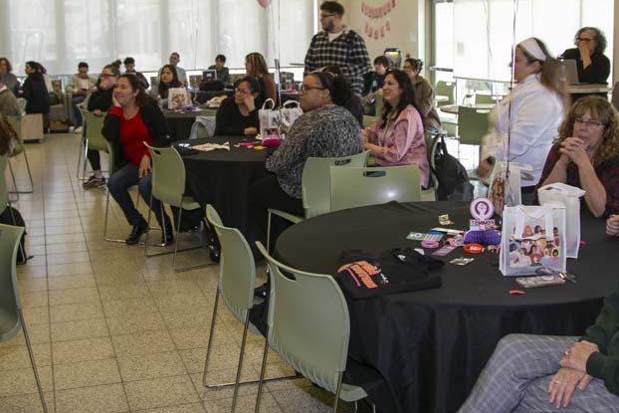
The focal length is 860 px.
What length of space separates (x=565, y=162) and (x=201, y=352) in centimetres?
198

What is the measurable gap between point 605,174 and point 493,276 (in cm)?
104

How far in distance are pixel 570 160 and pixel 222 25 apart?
12.4 metres

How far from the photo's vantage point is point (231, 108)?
6.82 meters

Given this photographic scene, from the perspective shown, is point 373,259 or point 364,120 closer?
point 373,259

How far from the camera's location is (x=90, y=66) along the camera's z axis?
15124 mm

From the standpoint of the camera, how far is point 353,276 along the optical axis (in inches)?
114

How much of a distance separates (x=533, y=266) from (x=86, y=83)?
12.0 meters

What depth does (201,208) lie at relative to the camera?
19.2 ft

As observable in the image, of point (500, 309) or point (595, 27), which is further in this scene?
point (595, 27)

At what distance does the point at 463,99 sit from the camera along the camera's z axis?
1141 cm

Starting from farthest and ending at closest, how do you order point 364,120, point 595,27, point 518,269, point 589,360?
point 595,27 > point 364,120 > point 518,269 > point 589,360

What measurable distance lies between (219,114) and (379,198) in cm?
263

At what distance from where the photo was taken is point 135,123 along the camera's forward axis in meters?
6.38

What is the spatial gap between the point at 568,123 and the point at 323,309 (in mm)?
1633

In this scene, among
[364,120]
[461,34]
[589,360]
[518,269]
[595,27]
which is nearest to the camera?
[589,360]

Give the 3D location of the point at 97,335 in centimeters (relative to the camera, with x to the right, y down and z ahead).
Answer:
(-113, 69, 461)

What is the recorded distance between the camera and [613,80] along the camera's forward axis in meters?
7.68

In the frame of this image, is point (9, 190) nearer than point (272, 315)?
No

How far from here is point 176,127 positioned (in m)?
8.64

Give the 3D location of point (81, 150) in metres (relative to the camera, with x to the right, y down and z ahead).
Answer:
(-2.87, -0.70, 10.67)

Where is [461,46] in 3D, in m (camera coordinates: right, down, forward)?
(2.12, -2.24, 11.95)

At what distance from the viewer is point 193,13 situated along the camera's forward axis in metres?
15.2
